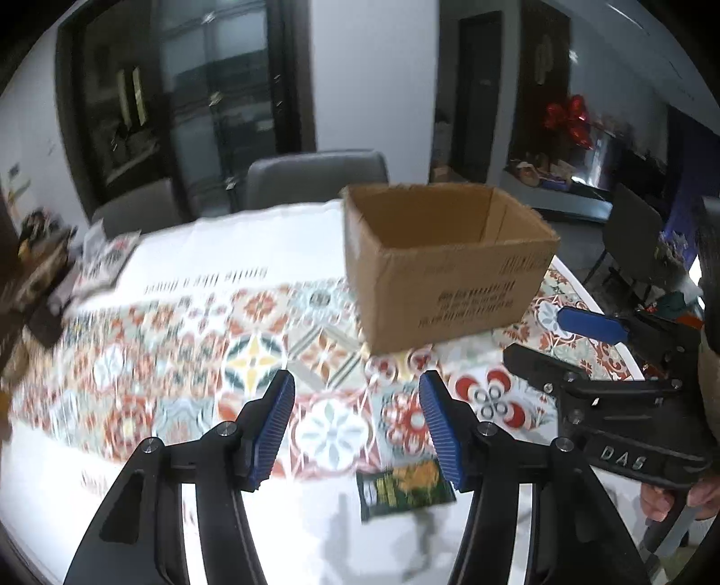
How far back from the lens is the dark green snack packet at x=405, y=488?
The estimated depth of the dark green snack packet at x=405, y=488 from the camera is 0.215 m.
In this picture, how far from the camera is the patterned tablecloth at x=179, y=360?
By my estimate, the patterned tablecloth at x=179, y=360 is 0.329 m from the camera.
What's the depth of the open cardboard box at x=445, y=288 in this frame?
From the lens, the open cardboard box at x=445, y=288 is about 0.266 m away.
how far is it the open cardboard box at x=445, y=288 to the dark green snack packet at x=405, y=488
In the real scene, the open cardboard box at x=445, y=288 and the dark green snack packet at x=405, y=488 are separated by 0.199 m, point to point.
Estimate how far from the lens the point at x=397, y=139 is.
From the viewpoint of this photo, the point at x=397, y=139 is 1.224 m away.
